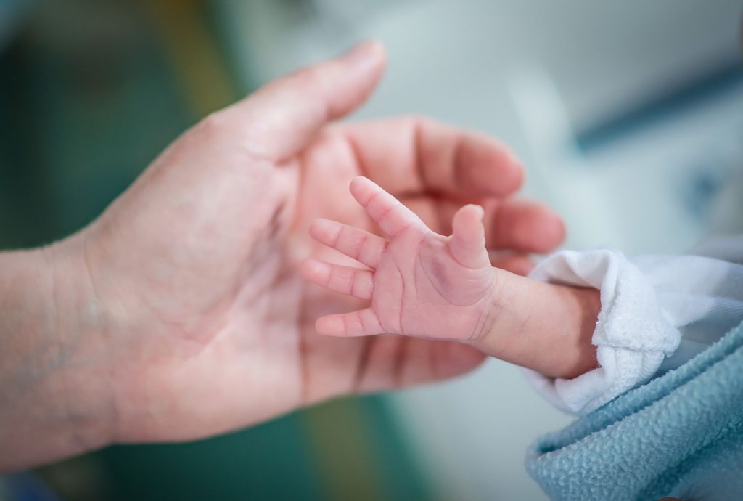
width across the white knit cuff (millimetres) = 50
